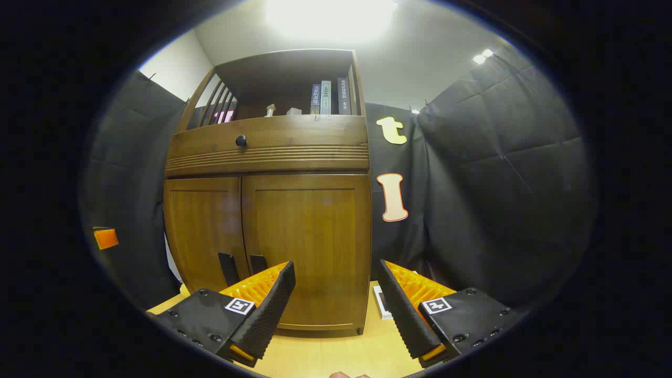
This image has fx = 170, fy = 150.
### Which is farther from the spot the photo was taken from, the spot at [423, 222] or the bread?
I can't spot any bread.

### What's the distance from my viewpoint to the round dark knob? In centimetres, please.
29.8 centimetres.

